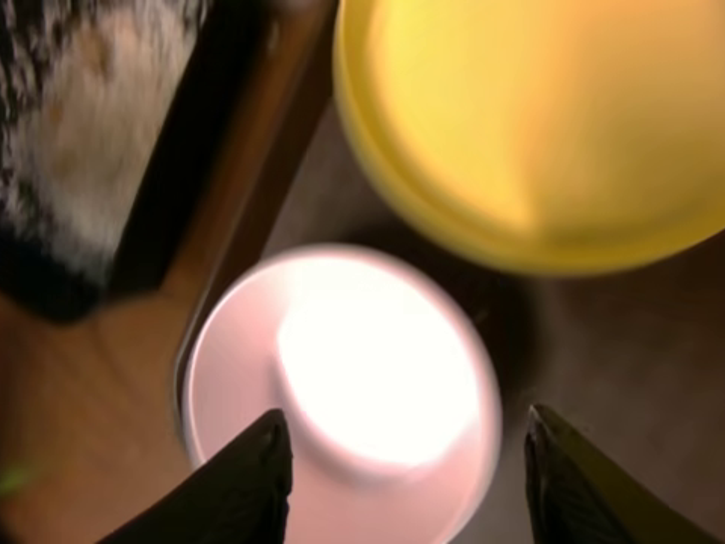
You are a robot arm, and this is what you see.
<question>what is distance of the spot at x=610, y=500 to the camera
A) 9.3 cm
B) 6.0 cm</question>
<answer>B)</answer>
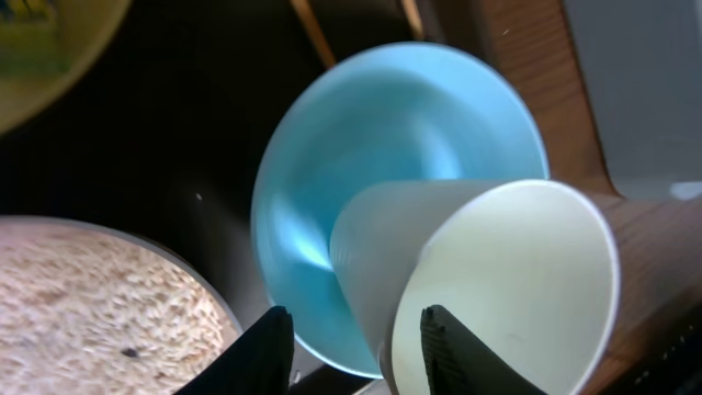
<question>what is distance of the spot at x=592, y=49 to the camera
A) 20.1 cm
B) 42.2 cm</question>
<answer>A)</answer>
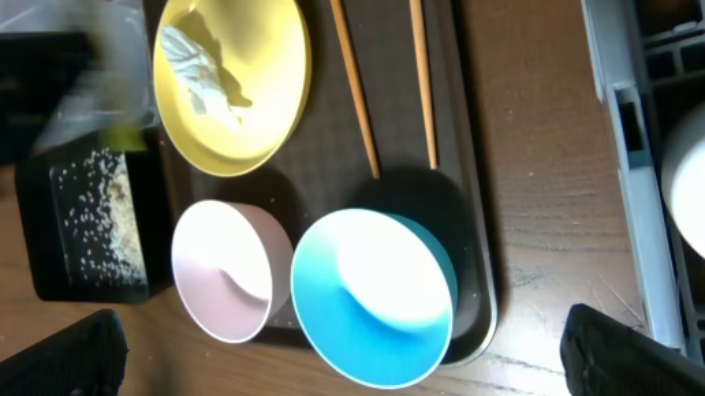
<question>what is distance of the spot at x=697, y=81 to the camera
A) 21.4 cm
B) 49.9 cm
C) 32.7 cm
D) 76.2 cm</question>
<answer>A)</answer>
